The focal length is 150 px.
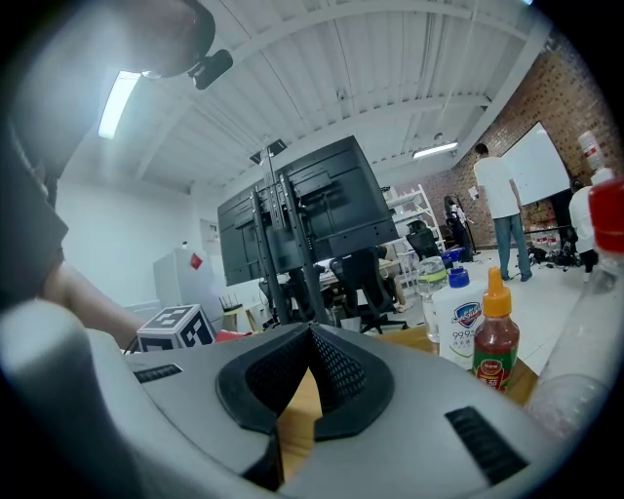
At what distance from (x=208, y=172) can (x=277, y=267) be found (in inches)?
97.37

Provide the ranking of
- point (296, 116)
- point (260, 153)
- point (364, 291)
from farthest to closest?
1. point (296, 116)
2. point (364, 291)
3. point (260, 153)

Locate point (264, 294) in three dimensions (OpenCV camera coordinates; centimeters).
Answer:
(-92.3, 90.9, 277.7)

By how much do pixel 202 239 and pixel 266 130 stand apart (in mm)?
1912

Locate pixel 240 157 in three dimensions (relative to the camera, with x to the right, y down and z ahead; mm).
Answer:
(-1176, -1520, 2077)

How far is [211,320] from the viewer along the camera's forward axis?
56.50 inches

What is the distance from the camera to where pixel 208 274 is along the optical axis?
158.9cm

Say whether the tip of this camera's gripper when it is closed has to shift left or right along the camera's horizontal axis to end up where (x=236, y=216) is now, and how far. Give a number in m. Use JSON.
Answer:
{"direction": "left", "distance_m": 0.497}

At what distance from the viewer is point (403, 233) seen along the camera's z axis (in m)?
3.303

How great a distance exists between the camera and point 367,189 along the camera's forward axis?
0.742 meters

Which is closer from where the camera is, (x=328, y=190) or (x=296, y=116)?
(x=328, y=190)

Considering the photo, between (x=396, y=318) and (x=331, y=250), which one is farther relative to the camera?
(x=396, y=318)

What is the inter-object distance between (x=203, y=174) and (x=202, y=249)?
1322mm

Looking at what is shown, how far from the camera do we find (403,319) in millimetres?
1640

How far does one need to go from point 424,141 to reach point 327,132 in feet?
8.814

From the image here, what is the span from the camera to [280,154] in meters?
2.204

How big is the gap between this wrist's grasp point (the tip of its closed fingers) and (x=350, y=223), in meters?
0.697

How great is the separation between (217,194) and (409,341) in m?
3.294

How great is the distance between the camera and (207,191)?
2290 millimetres

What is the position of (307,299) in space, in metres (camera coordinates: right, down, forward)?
(-0.049, 0.657, 1.847)

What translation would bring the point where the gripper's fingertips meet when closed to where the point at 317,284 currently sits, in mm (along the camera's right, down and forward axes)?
(35, 112, 572)

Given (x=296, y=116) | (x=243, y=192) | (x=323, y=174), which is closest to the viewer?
(x=323, y=174)

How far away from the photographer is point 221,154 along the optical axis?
1865 mm

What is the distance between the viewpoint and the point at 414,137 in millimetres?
2451

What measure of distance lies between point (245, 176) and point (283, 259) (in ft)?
7.740

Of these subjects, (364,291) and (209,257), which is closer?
(364,291)

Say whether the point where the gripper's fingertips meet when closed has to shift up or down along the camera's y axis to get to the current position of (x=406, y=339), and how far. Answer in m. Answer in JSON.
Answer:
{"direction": "down", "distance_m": 0.168}
